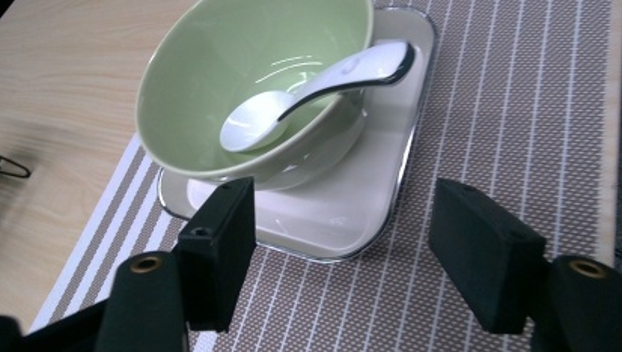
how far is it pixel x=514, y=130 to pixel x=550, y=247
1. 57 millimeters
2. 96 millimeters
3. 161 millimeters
1.
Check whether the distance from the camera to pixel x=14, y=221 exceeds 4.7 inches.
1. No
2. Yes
2.
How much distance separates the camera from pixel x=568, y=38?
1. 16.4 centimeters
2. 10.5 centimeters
1.
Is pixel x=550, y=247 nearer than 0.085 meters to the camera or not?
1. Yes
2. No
2.
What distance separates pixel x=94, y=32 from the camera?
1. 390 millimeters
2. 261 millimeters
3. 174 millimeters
1.
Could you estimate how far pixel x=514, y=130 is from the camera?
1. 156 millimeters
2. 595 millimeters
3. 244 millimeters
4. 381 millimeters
1.
